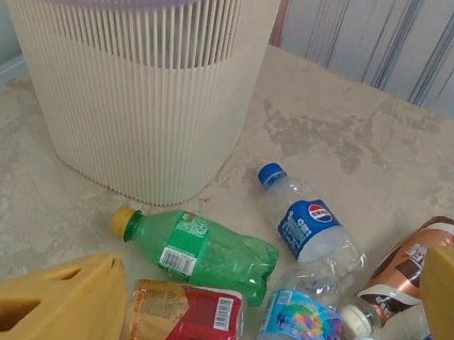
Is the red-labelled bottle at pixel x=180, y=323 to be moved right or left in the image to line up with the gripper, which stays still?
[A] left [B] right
[B] right
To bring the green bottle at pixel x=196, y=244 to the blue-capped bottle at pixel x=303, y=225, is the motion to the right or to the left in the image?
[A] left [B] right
[B] right
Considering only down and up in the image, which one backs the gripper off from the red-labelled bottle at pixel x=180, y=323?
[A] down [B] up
[B] up
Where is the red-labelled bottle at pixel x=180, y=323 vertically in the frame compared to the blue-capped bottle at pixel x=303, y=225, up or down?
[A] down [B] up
[A] down
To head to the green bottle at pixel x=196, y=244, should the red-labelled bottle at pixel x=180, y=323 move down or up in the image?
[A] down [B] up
[B] up
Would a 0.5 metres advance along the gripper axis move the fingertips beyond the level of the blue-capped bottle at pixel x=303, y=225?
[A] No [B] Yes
[B] Yes
